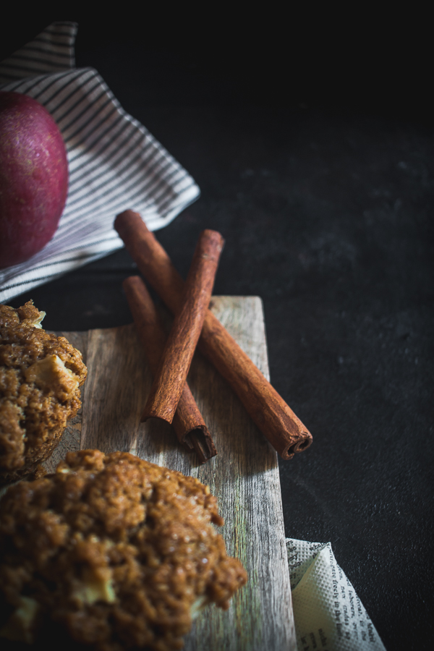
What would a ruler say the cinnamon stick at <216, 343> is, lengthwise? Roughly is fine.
13 centimetres.
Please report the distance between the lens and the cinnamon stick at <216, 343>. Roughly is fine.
That's 29 centimetres.
